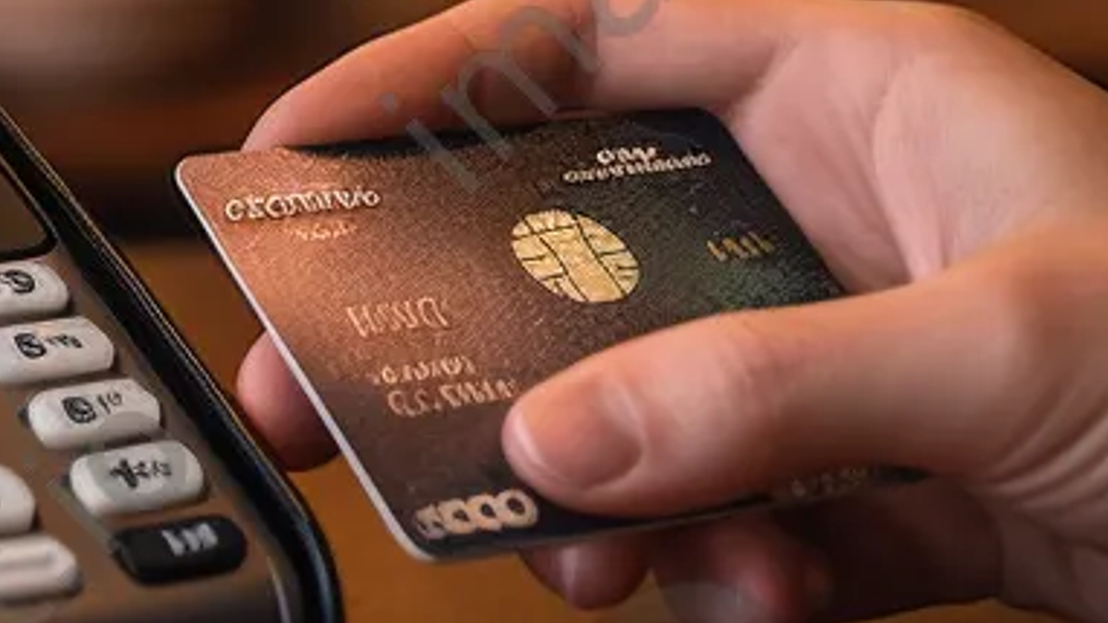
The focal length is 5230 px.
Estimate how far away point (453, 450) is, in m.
0.630
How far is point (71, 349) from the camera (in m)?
0.652
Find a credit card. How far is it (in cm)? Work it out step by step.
Position in the image: (491, 294)
Opposite edges: (262, 317), (819, 259)
Size in the image = √((819 - 262)² + (317 - 259)²) = 560 px
Actual size ≈ 7.1 cm
Distance = focal length · actual size / size in the image = 5230 · 7.1 / 560 = 66.3 cm
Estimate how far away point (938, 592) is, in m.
0.699
